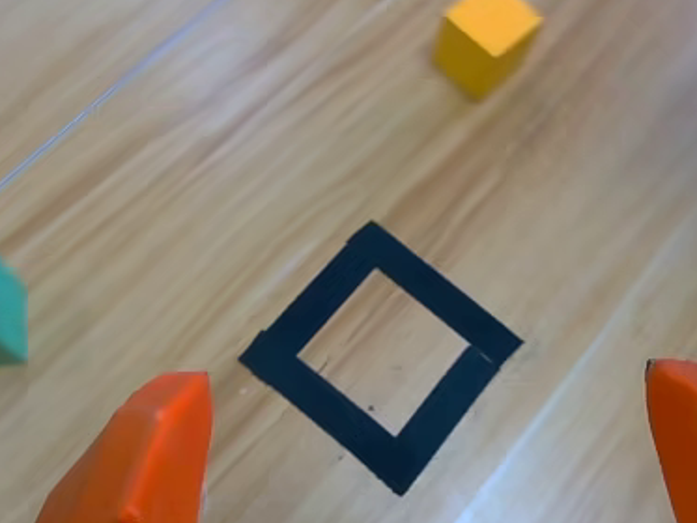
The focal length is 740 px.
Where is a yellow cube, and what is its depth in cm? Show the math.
Pixel: (488, 28)
Endpoints: (453, 6), (515, 68)
Apparent size = √((515 - 453)² + (68 - 6)²) = 88 px
Actual size ≈ 4.9 cm
Depth = focal length × actual size / apparent size = 740 × 4.9 / 88 = 41.2 cm
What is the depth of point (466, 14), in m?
0.385
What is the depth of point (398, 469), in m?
0.349
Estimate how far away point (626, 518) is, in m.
0.353
